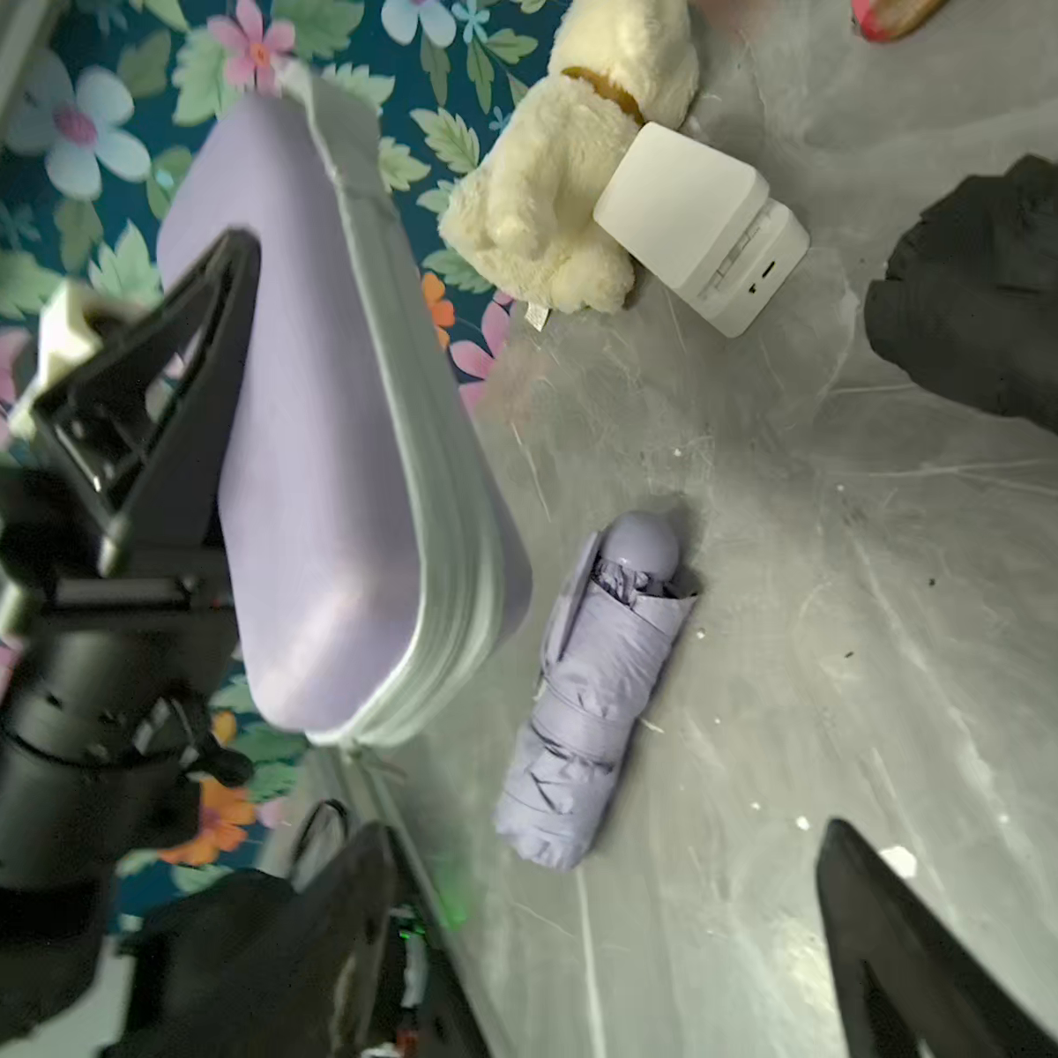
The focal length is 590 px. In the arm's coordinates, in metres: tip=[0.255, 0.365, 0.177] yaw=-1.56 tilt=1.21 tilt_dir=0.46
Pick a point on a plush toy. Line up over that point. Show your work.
Plush toy: at (555, 183)
Going straight down, the gripper lands at: (979, 878)
Offset right in the image ≈ -0.110 m
Offset up in the image ≈ 0.374 m
Image right, in the arm's axes = (cos(yaw), sin(yaw)) = (cos(-1.56), sin(-1.56)) = (0.011, -1.000)
Image up, in the arm's axes = (-sin(yaw), cos(yaw)) = (1.000, 0.011)
Move = offset right × image right + offset up × image up = -0.110 × (0.011, -1.000) + 0.374 × (1.000, 0.011) = (0.373, 0.114) m
New position = tip + move = (0.255, 0.365) + (0.373, 0.114) = (0.628, 0.479) m
Length of the move = √(0.373² + 0.114²) = 0.390 m
Lined up before the move (within 0.02 m)? 0.390 ≥ 0.02, so no
